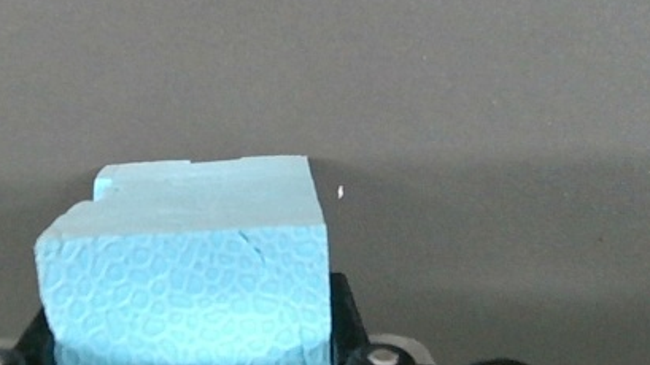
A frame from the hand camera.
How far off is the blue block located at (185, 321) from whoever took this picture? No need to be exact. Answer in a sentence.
The estimated depth of the blue block located at (185, 321) from the camera is 13 cm.
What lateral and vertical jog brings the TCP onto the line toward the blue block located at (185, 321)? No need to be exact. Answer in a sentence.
The horizontal and vertical correction to target the blue block located at (185, 321) is 0 cm left and 2 cm up.
